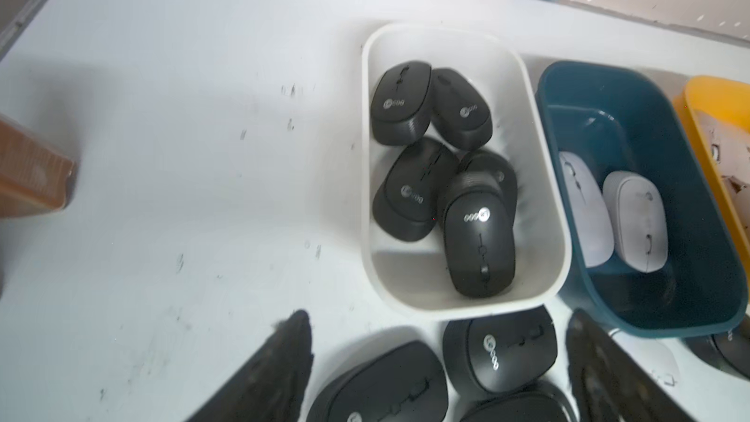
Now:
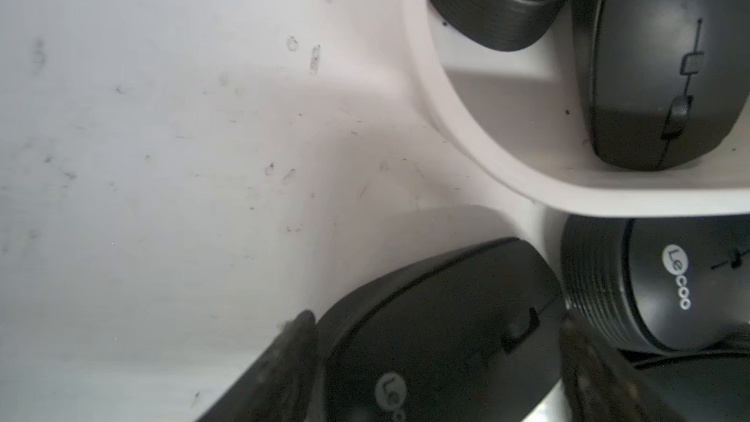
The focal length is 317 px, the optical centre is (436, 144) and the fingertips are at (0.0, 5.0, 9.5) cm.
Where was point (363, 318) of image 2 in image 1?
[340, 388]
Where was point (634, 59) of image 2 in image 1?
[460, 249]
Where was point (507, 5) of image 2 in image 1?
[410, 224]
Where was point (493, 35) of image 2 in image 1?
[405, 235]
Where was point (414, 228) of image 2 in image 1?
[367, 341]
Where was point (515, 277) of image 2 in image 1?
[416, 362]
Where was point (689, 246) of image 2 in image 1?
[498, 335]
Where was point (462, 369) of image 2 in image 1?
[388, 410]
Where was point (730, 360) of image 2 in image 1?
[525, 397]
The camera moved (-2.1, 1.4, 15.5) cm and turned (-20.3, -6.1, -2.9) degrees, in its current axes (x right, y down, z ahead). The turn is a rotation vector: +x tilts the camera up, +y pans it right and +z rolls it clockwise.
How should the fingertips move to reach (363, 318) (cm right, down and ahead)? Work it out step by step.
Match in image 1: (340, 388)
Lens distortion: small, but non-square pixels can throw off triangulation
Estimated depth ~ 9.9 cm
Right of the camera ~ -2.3 cm
Down from the camera ~ 5.1 cm
Offset = (right, down, depth) - fingertips = (-2.3, 5.1, 9.9) - (0.0, 5.0, 9.5) = (-2.3, 0.1, 0.4) cm
Would the fingertips close on that exact spot? maybe
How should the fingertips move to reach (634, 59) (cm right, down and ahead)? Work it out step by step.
Match in image 1: (460, 249)
Lens distortion: small
Corrected for the turn = (460, 249) rotated by (20.3, 6.1, 2.9) degrees = (490, 135)
Parallax in x = 490 - 634 = -144 px
Pixels from centre = 490 - 436 = 54 px
Depth = (focal length * move right - pixels from centre * move ahead) / parallax = (317 * (-2.1) - 54 * 15.5) / (-144) = (-665.7 - 837) / (-144) = -1502.7 / (-144) = 10.4 cm
Right of the camera ~ 6.5 cm
Down from the camera ~ -2.6 cm
Offset = (right, down, depth) - fingertips = (6.5, -2.6, 10.4) - (0.0, 5.0, 9.5) = (6.5, -7.6, 0.9) cm
Would the fingertips close on that exact spot? no
